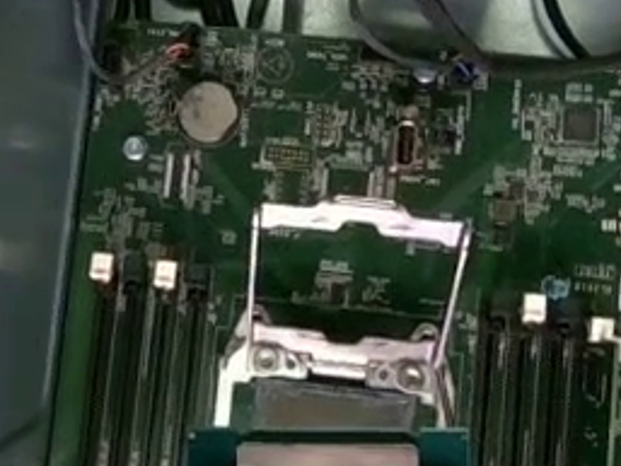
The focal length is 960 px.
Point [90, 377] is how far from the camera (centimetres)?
31.3
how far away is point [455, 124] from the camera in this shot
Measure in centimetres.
32.1
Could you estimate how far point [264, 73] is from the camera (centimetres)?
31.9
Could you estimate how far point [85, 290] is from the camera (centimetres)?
31.5
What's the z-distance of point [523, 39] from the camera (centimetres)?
33.5
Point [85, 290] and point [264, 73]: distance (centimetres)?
9.3
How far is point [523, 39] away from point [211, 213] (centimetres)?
12.4
